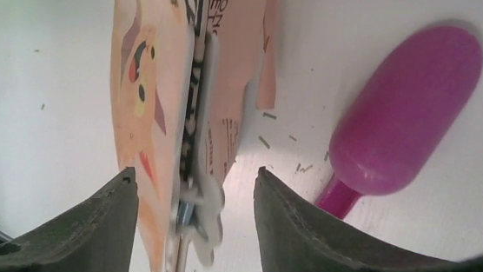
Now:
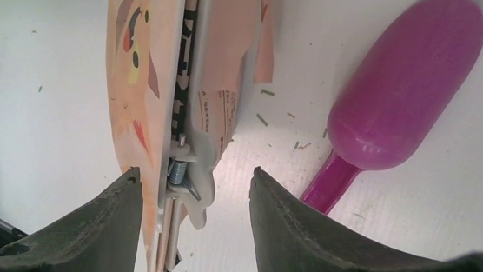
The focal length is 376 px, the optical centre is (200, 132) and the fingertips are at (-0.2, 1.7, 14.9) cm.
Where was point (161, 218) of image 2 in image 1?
[170, 256]
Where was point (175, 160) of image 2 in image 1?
[184, 201]
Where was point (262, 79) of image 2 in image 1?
[265, 105]
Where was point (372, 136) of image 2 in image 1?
[373, 164]
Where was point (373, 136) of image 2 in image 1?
[373, 163]
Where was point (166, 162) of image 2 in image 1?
[175, 201]
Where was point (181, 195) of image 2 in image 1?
[189, 234]
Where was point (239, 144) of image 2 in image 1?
[241, 165]
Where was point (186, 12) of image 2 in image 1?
[194, 61]
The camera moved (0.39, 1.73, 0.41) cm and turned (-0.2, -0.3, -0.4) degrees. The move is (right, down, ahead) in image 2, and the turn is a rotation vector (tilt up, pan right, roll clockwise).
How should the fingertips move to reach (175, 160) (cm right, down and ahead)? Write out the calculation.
In image 1: (184, 201)
Lens distortion: small
Without the rotation = (184, 201) rotated by (0.2, 0.3, 0.4) degrees = (186, 200)
Parallax in y = 200 - 160 = 40 px
Pixels from centre = 200 - 132 = 68 px
Depth = (focal length · move down - pixels from centre · move ahead) / parallax = (376 · 1.73 - 68 · 0.41) / 40 = (650.48 - 27.88) / 40 = 622.6 / 40 = 15.6 cm
Right of the camera = (x - centre x) · depth / focal length = (175 - 200) · 15.6 / 376 = -1.0 cm
Down from the camera = (y - centre y) · depth / focal length = (160 - 132) · 15.6 / 376 = 1.2 cm
Offset = (right, down, depth) - fingertips = (-1.0, 1.2, 15.6) - (-0.2, 1.7, 14.9) = (-0.8, -0.5, 0.7) cm
Would closing now pinch that exact spot? maybe
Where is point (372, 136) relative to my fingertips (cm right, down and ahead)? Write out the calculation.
In image 1: (373, 164)
Lens distortion: small
Without the rotation = (373, 164) rotated by (0.2, 0.3, 0.4) degrees = (375, 164)
Parallax in y = 164 - 136 = 28 px
Pixels from centre = 164 - 132 = 32 px
Depth = (focal length · move down - pixels from centre · move ahead) / parallax = (376 · 1.73 - 32 · 0.41) / 28 = (650.48 - 13.12) / 28 = 637.36 / 28 = 22.8 cm
Right of the camera = (x - centre x) · depth / focal length = (372 - 200) · 22.8 / 376 = 10.4 cm
Down from the camera = (y - centre y) · depth / focal length = (136 - 132) · 22.8 / 376 = 0.2 cm
Offset = (right, down, depth) - fingertips = (10.4, 0.2, 22.8) - (-0.2, 1.7, 14.9) = (10.6, -1.5, 7.9) cm
Would closing now pinch that exact spot? no
